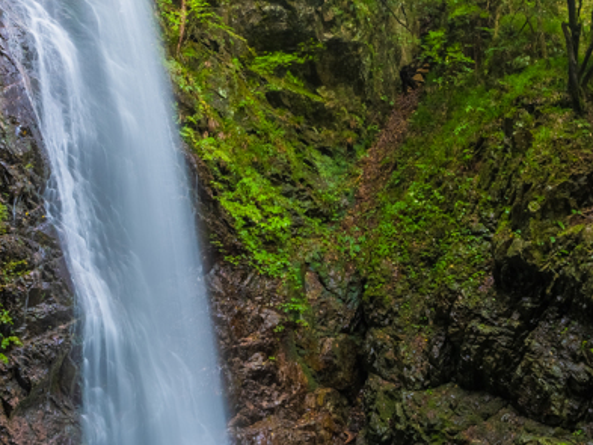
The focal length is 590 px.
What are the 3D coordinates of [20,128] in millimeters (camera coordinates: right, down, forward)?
(-2866, -1006, 6227)

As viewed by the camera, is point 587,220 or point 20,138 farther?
point 587,220

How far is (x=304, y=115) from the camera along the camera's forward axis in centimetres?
1073

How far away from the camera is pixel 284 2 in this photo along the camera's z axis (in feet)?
34.4

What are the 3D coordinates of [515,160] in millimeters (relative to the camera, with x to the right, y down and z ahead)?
(3336, -972, 8841)

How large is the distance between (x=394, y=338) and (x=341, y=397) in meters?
1.12

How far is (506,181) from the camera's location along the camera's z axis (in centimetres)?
876

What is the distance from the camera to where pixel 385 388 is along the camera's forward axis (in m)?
8.46

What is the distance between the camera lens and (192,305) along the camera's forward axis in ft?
25.4

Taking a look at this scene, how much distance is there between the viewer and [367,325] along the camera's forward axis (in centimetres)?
917

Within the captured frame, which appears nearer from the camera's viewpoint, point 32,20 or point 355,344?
point 32,20

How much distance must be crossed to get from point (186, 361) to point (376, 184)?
5.06 m

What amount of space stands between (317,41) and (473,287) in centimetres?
542

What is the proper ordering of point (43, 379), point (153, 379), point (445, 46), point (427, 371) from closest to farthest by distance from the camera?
point (43, 379) → point (153, 379) → point (427, 371) → point (445, 46)

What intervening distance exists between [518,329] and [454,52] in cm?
659

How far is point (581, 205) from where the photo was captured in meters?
7.64

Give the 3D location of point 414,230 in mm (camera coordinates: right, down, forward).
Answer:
(1930, 79, 9593)

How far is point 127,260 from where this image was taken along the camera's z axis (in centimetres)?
711

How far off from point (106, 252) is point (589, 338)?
5.63 metres

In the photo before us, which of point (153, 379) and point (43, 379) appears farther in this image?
point (153, 379)

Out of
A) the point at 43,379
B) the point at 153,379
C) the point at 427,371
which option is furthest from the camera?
the point at 427,371

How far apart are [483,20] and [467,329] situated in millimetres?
6931

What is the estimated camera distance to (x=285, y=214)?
9.32 meters
